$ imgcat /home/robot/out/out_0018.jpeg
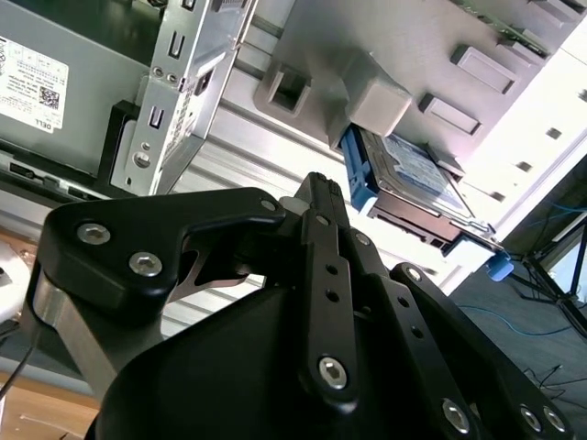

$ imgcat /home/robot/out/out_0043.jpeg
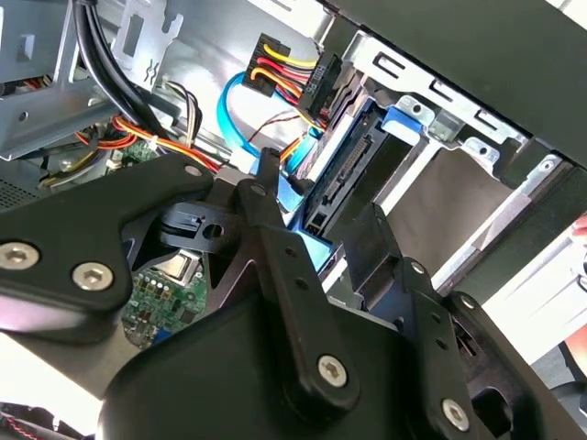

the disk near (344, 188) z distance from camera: 18 centimetres.
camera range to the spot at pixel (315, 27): 13 centimetres.
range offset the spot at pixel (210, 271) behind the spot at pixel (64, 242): 5 centimetres.
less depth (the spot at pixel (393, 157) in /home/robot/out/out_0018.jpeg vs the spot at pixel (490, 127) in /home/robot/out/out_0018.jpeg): The spot at pixel (393, 157) in /home/robot/out/out_0018.jpeg.
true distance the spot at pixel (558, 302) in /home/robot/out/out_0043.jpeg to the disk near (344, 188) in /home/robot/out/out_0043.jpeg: 34 centimetres.
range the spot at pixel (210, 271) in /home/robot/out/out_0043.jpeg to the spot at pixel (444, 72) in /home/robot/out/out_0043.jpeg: 11 centimetres.
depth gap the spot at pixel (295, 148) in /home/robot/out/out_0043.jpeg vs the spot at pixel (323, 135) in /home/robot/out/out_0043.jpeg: 3 centimetres.
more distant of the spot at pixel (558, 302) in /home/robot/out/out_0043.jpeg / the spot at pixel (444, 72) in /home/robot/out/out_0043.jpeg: The spot at pixel (558, 302) in /home/robot/out/out_0043.jpeg.
